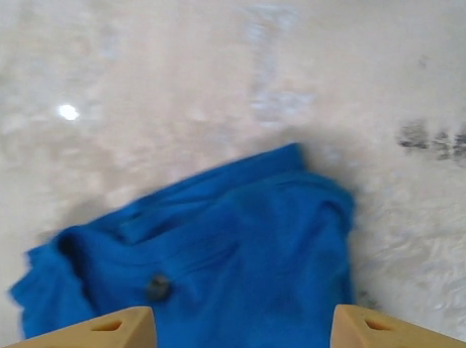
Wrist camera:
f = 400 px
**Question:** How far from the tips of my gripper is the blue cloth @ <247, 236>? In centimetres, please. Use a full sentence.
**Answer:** Measured at the fingertips, my distance to the blue cloth @ <247, 236> is 8.0 centimetres.

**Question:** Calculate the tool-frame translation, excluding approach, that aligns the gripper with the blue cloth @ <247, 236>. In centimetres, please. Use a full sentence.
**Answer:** To line the gripper up with the blue cloth @ <247, 236> in its own frame, it should move 0.1 centimetres to the right and 2.7 centimetres down.

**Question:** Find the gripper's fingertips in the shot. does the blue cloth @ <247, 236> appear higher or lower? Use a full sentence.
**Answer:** The blue cloth @ <247, 236> is higher in the shot.

